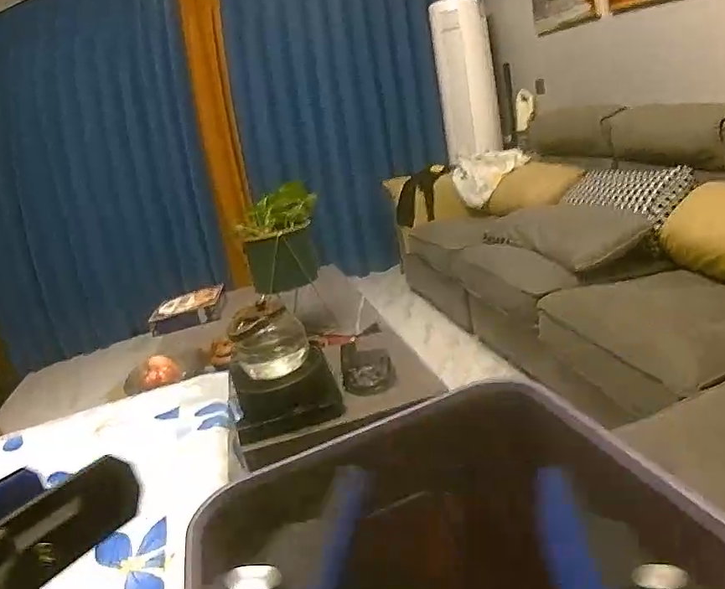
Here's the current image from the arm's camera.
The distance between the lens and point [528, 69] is 9 feet.
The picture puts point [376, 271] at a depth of 11 feet.
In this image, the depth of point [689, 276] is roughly 4 feet.
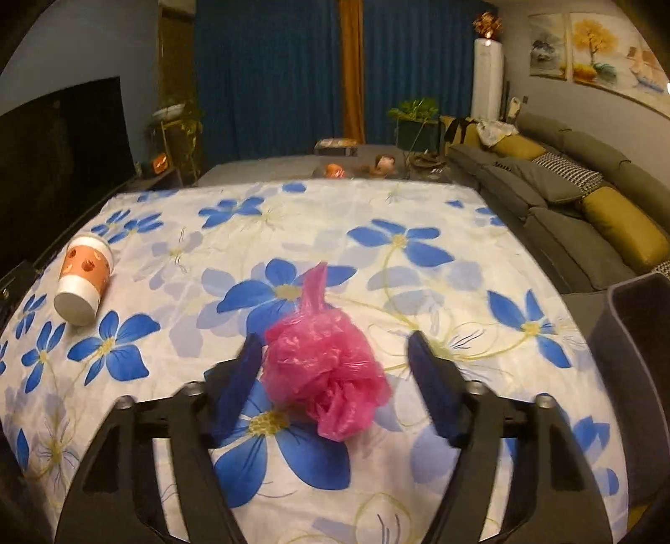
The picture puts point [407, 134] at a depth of 3 feet.
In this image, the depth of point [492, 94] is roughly 6 feet.
